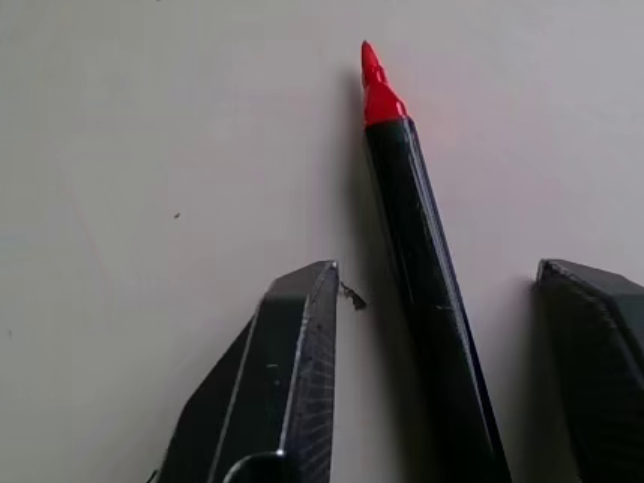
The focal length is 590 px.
Q1. Estimate the true distance between the point at (252, 354) and the marker located at (427, 302). Use centimetres.
A1. approximately 3.6 centimeters

Q2. quick check: the point at (285, 419) or the point at (547, 435) closer to cam?
A2. the point at (285, 419)

Q3. I want to know how far the marker located at (427, 302) is from the camera. Use centimetres.
A3. approximately 9.6 centimeters

Q4. What's the length of the vector from the point at (285, 419) to the point at (514, 332) in centimetres?
A4. approximately 4.7 centimeters

